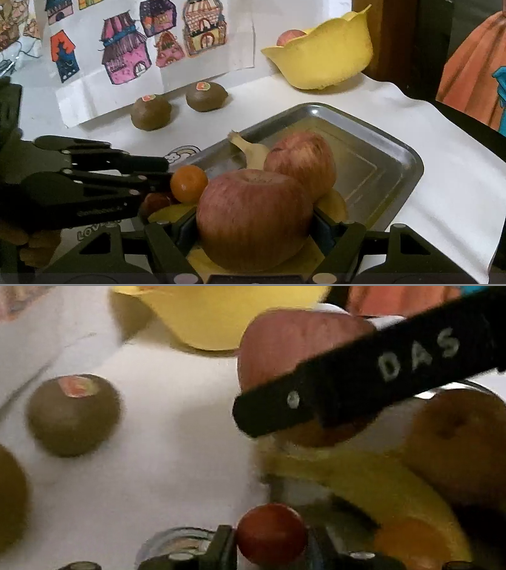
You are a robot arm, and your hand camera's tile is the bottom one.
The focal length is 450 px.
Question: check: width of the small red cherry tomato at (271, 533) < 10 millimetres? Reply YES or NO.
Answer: NO.

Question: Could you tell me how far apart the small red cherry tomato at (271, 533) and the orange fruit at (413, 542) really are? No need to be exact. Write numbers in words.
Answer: Fifty-nine millimetres.

